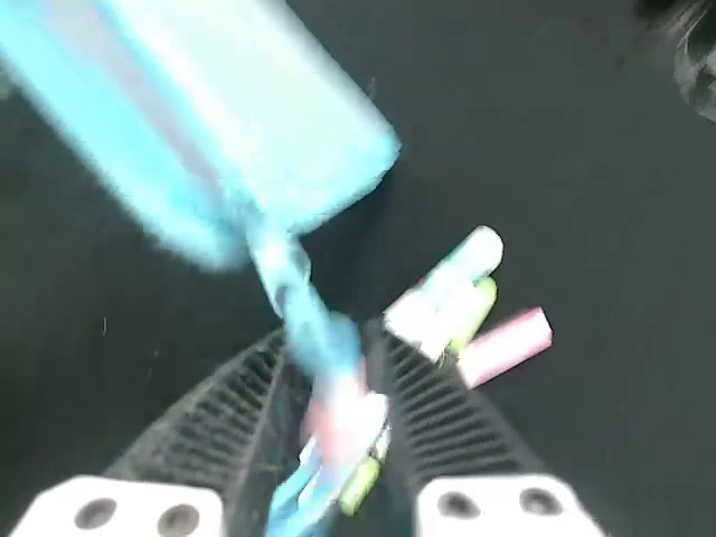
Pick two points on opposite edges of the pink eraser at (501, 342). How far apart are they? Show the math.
Real size ≈ 2.4 cm
Edges: (494, 329), (514, 365)
Apparent size = sqrt((514 - 494)^2 + (365 - 329)^2) = 41 px
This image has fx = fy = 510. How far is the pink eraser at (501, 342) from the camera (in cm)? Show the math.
Distance = focal length * real size / apparent size = 510 * 2.4 / 41 = 29.9 cm
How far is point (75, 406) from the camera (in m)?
0.240
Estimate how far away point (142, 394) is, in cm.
24.8
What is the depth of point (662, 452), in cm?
30.8
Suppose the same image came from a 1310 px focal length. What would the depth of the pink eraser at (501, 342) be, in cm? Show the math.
Distance = focal length * real size / apparent size = 1310 * 2.4 / 41 = 76.7 cm
